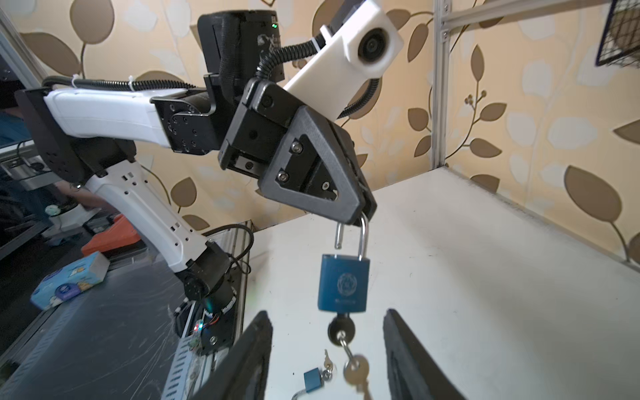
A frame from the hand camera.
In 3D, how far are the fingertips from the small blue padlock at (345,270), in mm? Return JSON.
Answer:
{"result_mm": 25}
